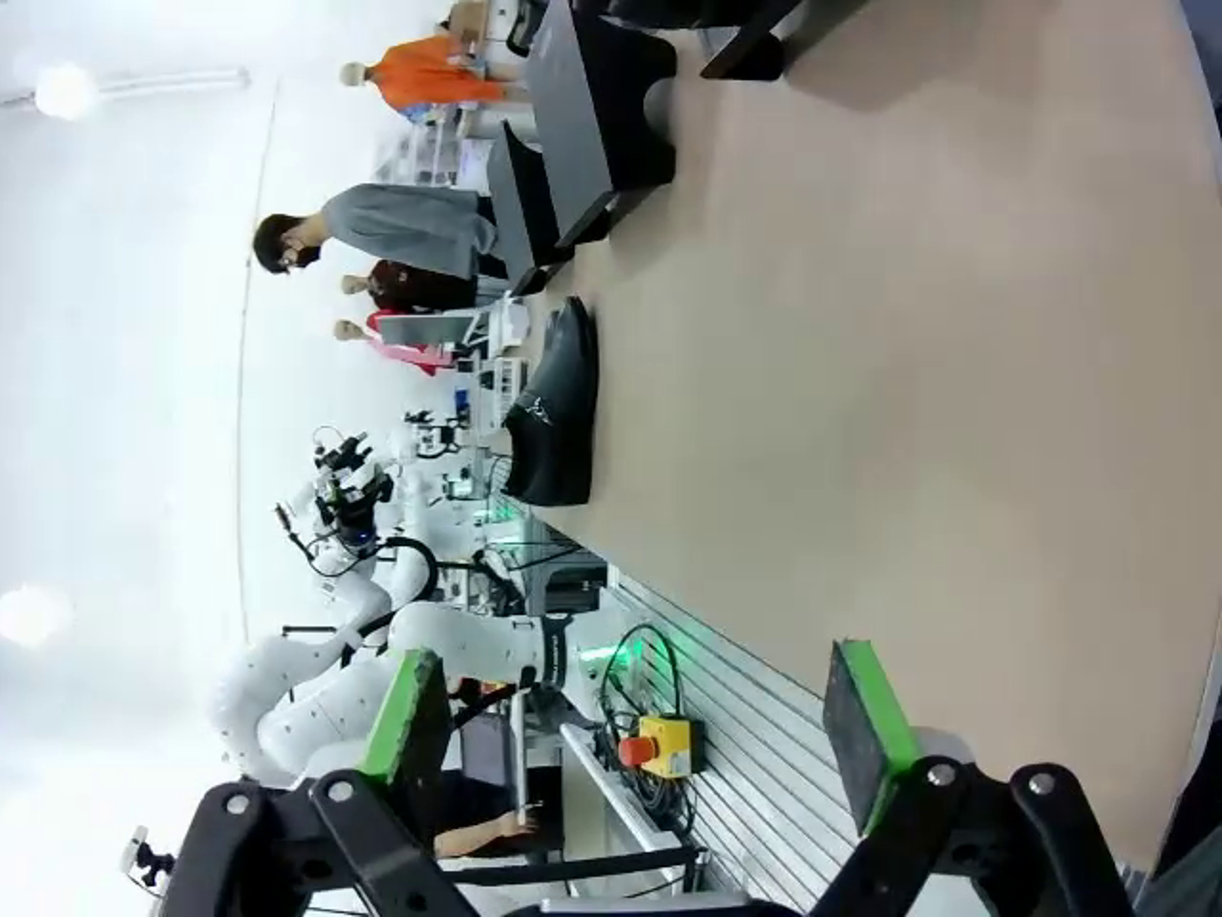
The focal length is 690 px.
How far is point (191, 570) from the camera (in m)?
4.43
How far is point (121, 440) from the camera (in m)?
4.20
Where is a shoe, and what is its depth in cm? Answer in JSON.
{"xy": [550, 409], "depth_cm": 85.1}
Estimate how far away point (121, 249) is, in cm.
413.8
